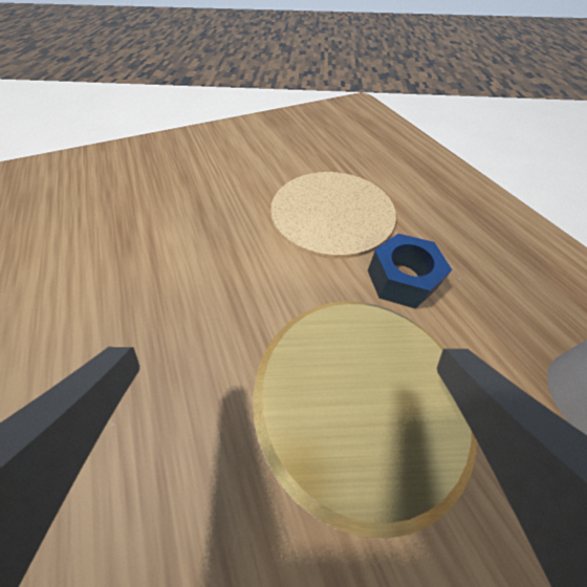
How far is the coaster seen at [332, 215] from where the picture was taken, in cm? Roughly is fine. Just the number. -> 20
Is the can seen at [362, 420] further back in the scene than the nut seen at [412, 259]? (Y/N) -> N
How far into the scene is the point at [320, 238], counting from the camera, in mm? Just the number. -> 189
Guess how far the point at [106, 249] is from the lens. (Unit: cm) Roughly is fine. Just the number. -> 19
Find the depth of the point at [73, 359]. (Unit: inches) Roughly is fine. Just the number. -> 6
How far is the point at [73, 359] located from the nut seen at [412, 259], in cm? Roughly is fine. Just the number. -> 20
